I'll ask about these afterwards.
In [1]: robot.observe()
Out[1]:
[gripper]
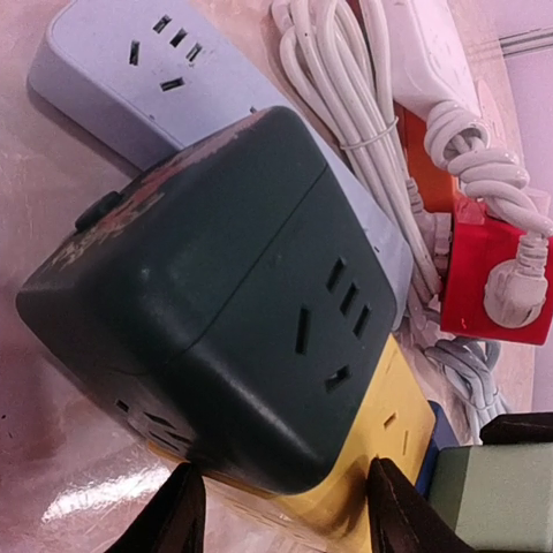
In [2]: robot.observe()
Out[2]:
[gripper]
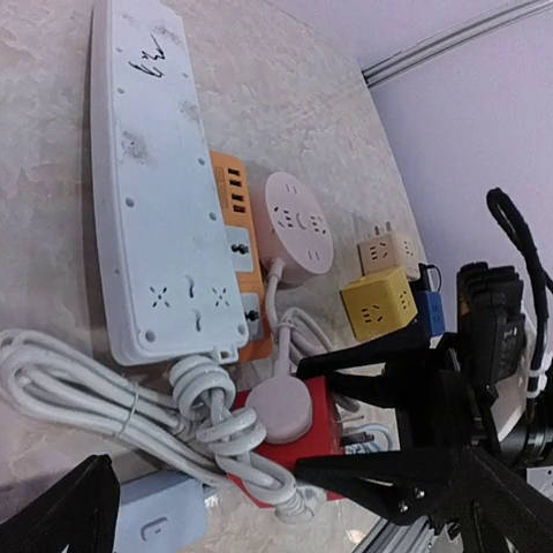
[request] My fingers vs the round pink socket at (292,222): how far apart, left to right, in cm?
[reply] right by 1.1cm
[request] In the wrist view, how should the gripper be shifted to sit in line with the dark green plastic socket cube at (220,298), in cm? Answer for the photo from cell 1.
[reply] left by 0.9cm; up by 6.1cm
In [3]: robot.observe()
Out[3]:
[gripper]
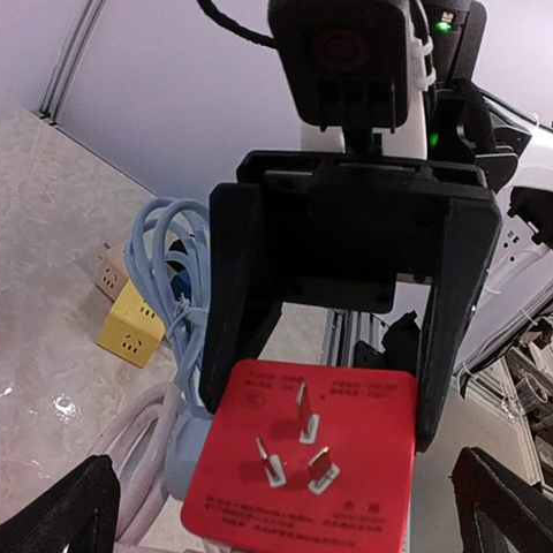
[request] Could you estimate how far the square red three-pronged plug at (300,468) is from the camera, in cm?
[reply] 9.6cm
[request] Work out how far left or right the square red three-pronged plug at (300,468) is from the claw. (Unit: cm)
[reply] right by 0.4cm
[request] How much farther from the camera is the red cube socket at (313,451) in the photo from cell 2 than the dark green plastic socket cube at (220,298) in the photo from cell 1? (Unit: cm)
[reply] 14.3cm
